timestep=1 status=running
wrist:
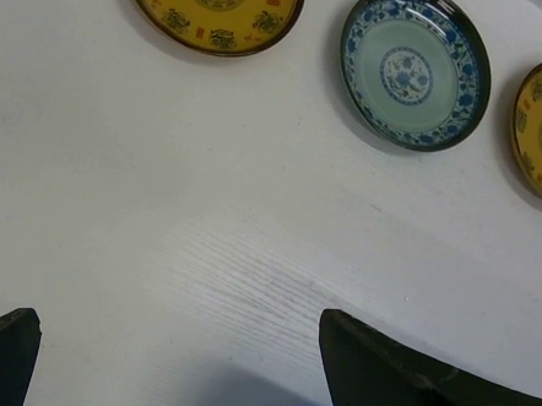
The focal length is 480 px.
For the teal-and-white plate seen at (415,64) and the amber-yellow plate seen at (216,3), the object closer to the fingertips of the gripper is the amber-yellow plate.
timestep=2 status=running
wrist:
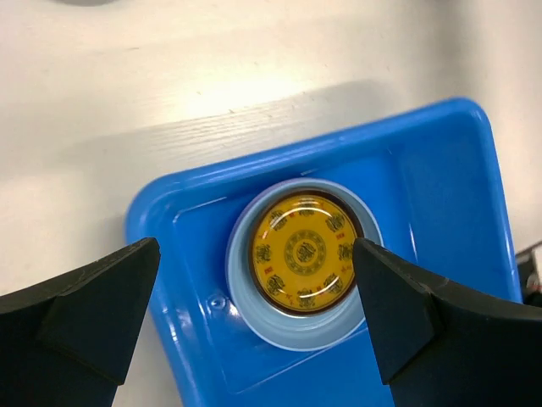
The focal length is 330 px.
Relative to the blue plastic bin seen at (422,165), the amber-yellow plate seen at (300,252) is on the left in the image.
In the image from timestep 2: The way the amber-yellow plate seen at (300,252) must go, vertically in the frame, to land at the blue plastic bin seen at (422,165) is up.
